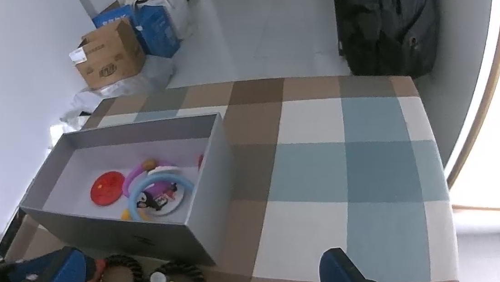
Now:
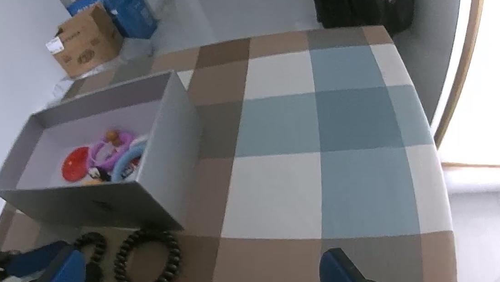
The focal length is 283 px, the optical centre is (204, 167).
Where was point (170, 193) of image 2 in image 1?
[209, 234]
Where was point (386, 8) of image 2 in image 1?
[410, 54]
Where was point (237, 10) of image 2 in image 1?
[260, 37]
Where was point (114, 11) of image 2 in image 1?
[139, 27]
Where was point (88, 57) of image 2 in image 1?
[110, 71]
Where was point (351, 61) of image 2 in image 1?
[380, 112]
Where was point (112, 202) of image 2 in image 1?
[152, 238]
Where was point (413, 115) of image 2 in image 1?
[433, 171]
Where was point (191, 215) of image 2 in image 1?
[224, 253]
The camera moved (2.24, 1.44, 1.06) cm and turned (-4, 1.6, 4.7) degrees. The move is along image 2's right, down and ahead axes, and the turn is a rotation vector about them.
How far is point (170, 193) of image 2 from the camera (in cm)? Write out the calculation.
In image 1: (209, 234)
Lens distortion: small
Corrected for the turn = (209, 234) rotated by (4, -1.6, -4.7) degrees = (206, 213)
Parallax in x = 206 − 170 = 36 px
Pixels from centre = 206 − 204 = 2 px
Depth = (focal length × move right − pixels from centre × move ahead) / parallax = (283 × 2.24 − 2 × 1.06) / 36 = (633.92 − 2.12) / 36 = 631.8 / 36 = 17.5 cm
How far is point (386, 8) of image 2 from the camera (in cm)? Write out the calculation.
In image 1: (410, 54)
Lens distortion: too large to triangulate
Depth ≈ 29.4 cm
